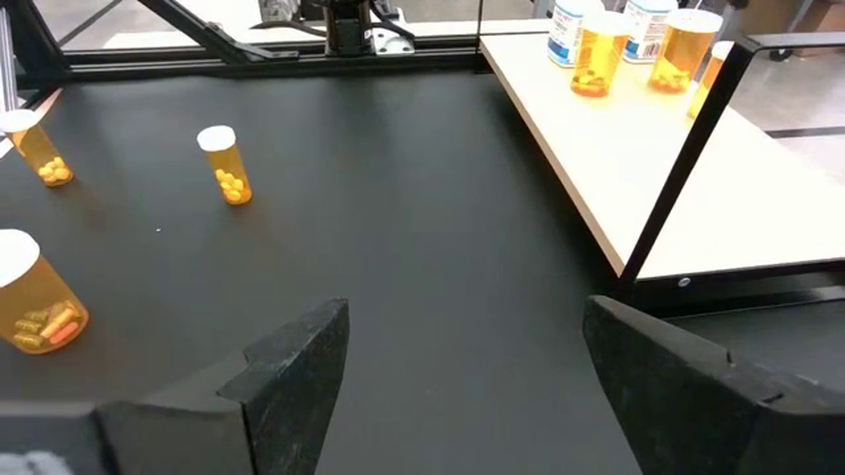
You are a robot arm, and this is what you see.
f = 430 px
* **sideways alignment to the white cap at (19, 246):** 0.24 metres left
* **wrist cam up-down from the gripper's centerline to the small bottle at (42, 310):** 0.07 metres down
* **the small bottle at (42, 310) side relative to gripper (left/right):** left
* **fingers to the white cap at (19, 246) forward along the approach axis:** 0.12 metres
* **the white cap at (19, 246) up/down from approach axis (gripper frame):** 0.03 metres down
